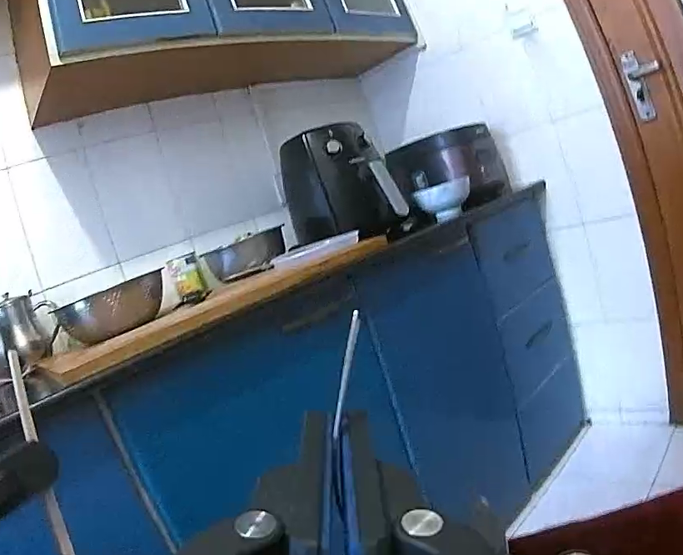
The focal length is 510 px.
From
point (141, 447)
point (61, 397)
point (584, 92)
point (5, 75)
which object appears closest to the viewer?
point (61, 397)

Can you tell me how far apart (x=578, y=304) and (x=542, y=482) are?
1.762 ft

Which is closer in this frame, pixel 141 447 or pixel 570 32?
pixel 141 447

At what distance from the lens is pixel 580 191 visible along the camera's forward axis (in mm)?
1328

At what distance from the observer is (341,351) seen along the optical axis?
86.9 cm

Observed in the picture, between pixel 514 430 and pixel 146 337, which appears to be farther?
pixel 514 430

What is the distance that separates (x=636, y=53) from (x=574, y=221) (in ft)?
1.702

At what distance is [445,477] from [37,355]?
2.873 ft

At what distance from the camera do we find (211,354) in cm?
71.1

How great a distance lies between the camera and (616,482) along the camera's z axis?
3.809 ft

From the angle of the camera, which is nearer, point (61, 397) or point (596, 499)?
point (61, 397)

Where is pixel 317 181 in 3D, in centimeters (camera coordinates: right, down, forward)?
(-5.5, -22.4, 117.7)

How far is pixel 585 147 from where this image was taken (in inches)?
50.13

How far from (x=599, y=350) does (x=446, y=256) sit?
708 millimetres

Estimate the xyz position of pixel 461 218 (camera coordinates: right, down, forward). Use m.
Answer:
(0.265, -0.130, 1.103)

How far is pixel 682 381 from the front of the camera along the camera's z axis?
122.8cm

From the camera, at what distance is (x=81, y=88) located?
3.110 ft

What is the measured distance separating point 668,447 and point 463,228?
2.905 ft

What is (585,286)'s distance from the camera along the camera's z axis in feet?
4.598

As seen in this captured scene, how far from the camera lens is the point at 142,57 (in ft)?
3.077

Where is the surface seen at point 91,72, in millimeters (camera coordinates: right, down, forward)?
(-508, -423, 897)

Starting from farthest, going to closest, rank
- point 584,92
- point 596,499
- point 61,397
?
point 584,92
point 596,499
point 61,397

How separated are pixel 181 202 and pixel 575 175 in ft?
3.536
